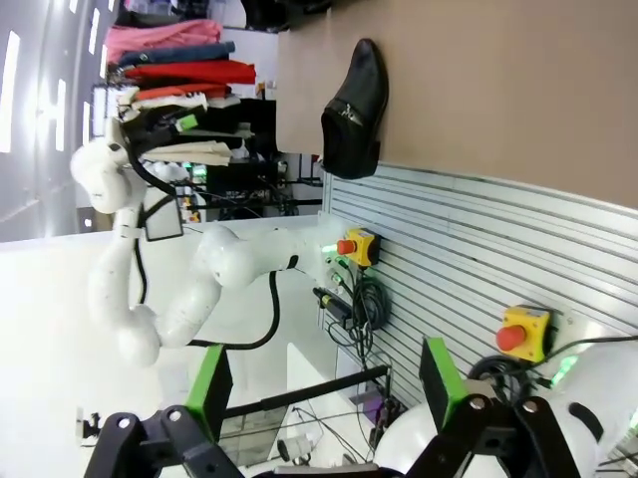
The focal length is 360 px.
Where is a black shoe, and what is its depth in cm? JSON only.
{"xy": [351, 119], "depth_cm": 60.8}
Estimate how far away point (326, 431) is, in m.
1.067
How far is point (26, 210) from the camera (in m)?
2.961
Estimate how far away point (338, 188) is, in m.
1.073
